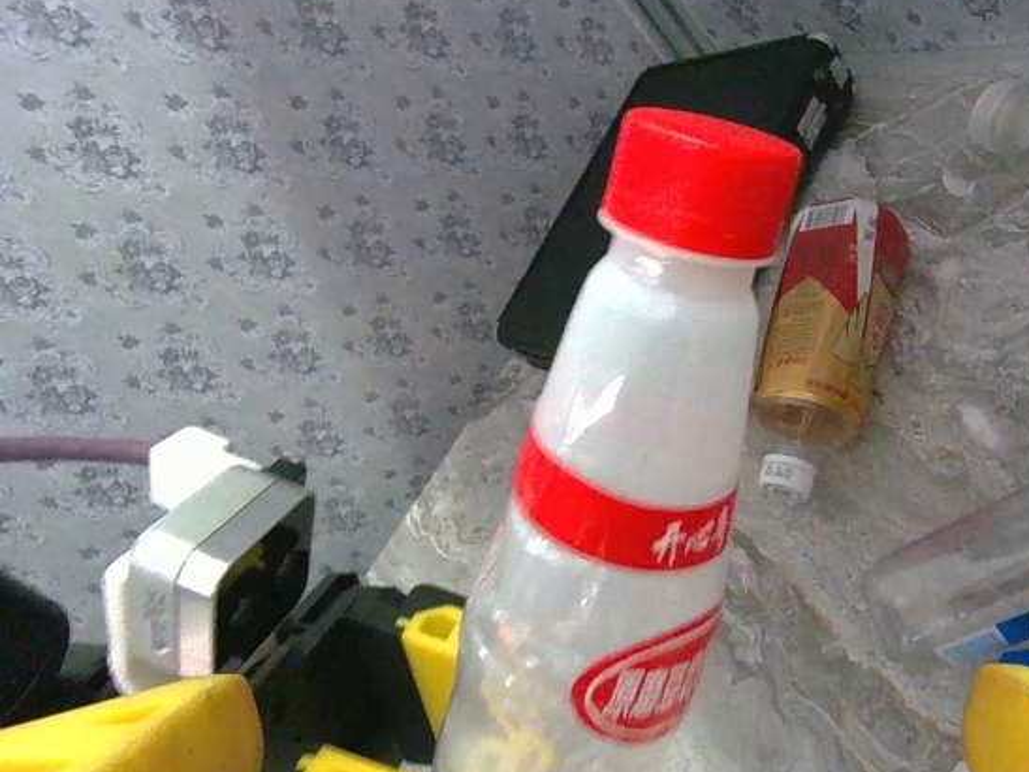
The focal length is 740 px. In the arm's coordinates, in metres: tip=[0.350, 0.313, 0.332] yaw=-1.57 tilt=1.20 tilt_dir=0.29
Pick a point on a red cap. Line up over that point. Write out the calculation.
Red cap: at (700, 183)
Going straight down, the gripper lands: below the picture
Error right in the picture: about 0.030 m
Error up in the picture: about 0.068 m
Picture right, in the arm's axes = (cos(yaw), sin(yaw)) = (cos(-1.57), sin(-1.57)) = (0.001, -1.000)
Picture up, in the arm's axes = (-sin(yaw), cos(yaw)) = (1.000, 0.001)
Move = error right * picture right + error up * picture up = 0.030 * (0.001, -1.000) + 0.068 * (1.000, 0.001) = (0.068, -0.030) m
Goal = tip + move = (0.350, 0.313) + (0.068, -0.030) = (0.418, 0.283) m
Distance to move = sqrt(0.068^2 + (-0.030)^2) = 0.074 m
Lined up before moving (within 0.02 m)? 0.074 >= 0.02, so no
